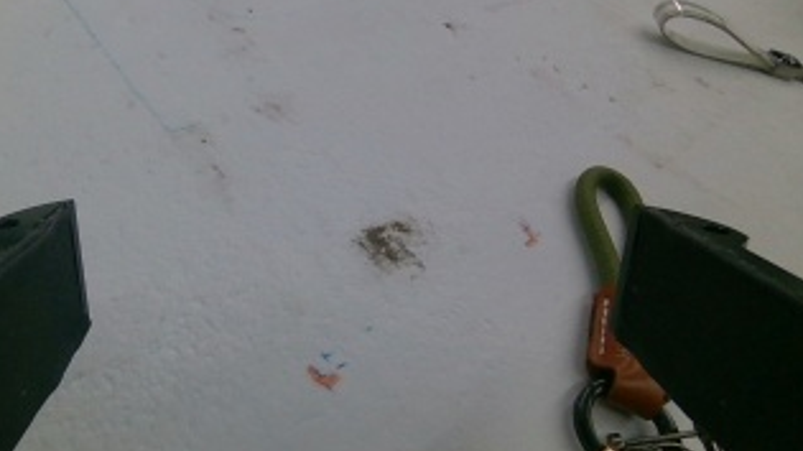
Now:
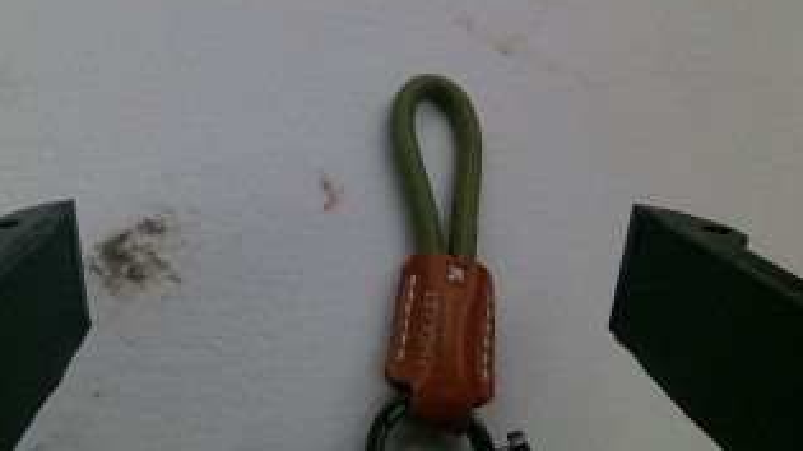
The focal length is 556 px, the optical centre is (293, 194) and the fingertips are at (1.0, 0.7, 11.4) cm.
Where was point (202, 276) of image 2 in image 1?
[439, 268]
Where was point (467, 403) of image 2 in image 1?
[658, 397]
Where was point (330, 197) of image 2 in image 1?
[529, 237]
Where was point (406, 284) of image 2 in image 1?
[600, 305]
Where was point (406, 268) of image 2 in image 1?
[598, 296]
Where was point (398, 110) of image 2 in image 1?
[583, 185]
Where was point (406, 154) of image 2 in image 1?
[591, 216]
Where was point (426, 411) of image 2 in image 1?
[625, 395]
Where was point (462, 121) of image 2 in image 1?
[629, 205]
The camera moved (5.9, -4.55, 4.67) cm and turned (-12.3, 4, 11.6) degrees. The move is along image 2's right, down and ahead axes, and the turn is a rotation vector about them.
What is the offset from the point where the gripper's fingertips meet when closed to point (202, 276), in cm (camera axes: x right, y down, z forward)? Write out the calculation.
In image 1: (439, 268)
Lens distortion: small
Corrected for the turn = (439, 268) rotated by (12.3, -4, -11.6) degrees = (398, 122)
Shift in x = 398 - 202 = 196 px
Pixels from centre = 398 - 293 = 105 px
Depth = (focal length · move right - pixels from centre · move ahead) / shift = (556 · 5.9 - 105 · 4.67) / 196 = (3280.4 - 490.35) / 196 = 2790.05 / 196 = 14.2 cm
Right of the camera = (x - centre x) · depth / focal length = (202 - 293) · 14.2 / 556 = -2.3 cm
Down from the camera = (y - centre y) · depth / focal length = (276 - 194) · 14.2 / 556 = 2.1 cm
Offset = (right, down, depth) - fingertips = (-2.3, 2.1, 14.2) - (1.0, 0.7, 11.4) = (-3.3, 1.4, 2.8) cm
Between the fingers? no
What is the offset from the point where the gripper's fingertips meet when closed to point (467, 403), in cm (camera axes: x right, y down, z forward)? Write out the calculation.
In image 1: (658, 397)
Lens distortion: small
Corrected for the turn = (658, 397) rotated by (12.3, -4, -11.6) degrees = (611, 199)
Shift in y = 199 - 403 = -204 px
Pixels from centre = 199 - 194 = 5 px
Depth = (focal length · move down - pixels from centre · move ahead) / shift = (556 · (-4.55) - 5 · 4.67) / (-204) = (-2529.8 - 23.35) / (-204) = -2553.15 / (-204) = 12.5 cm
Right of the camera = (x - centre x) · depth / focal length = (467 - 293) · 12.5 / 556 = 3.9 cm
Down from the camera = (y - centre y) · depth / focal length = (403 - 194) · 12.5 / 556 = 4.7 cm
Offset = (right, down, depth) - fingertips = (3.9, 4.7, 12.5) - (1.0, 0.7, 11.4) = (2.9, 4.0, 1.1) cm
Between the fingers? no
